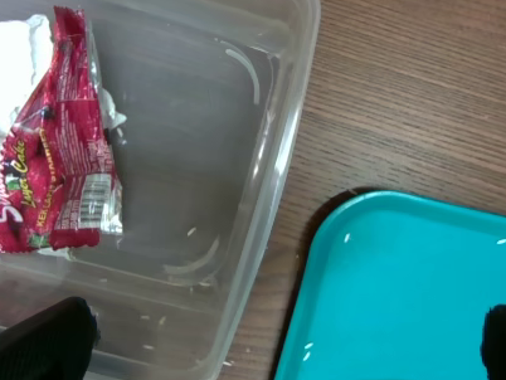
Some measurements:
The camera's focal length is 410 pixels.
<question>how much distance between gripper fingers and the red wrapper located at <54, 193>
(a) 38 centimeters
(b) 18 centimeters</question>
<answer>b</answer>
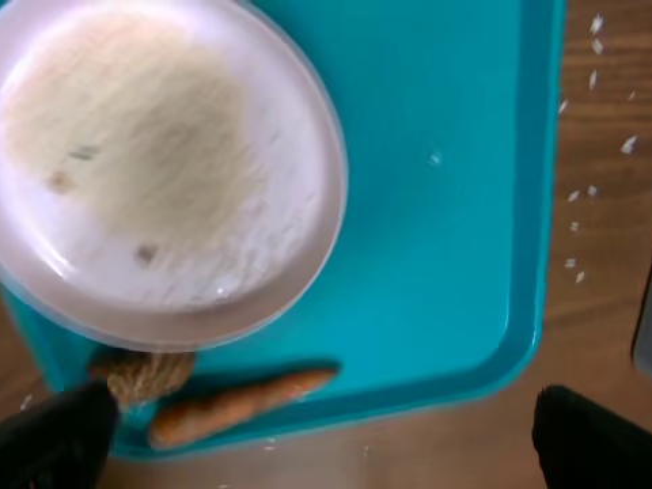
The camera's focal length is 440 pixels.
<question>how much distance between gripper fingers and the orange carrot located at <190, 420>
(a) 21 centimeters
(b) 42 centimeters</question>
<answer>a</answer>
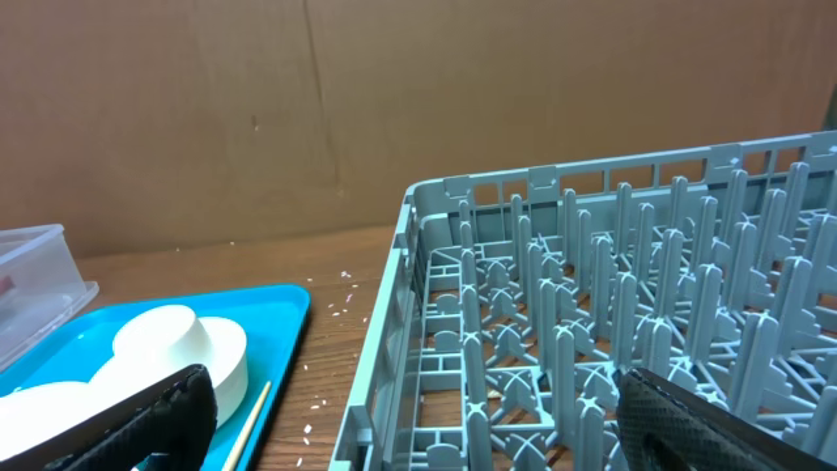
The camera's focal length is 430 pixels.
<question>how much distance between gripper fingers and the teal tray located at <268, 308>
(a) 9 centimeters
(b) 42 centimeters
(c) 25 centimeters
(d) 15 centimeters</question>
<answer>b</answer>
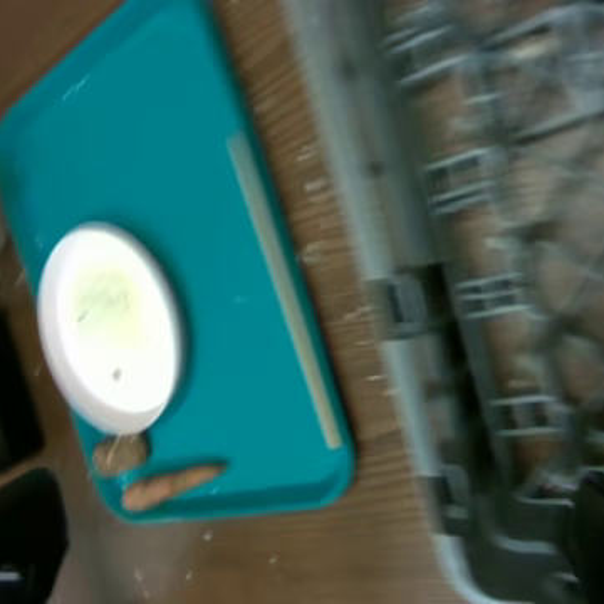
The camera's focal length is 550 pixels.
<question>how much distance between gripper fingers and the teal tray located at <124, 140>
(a) 44 centimeters
(b) 90 centimeters</question>
<answer>a</answer>
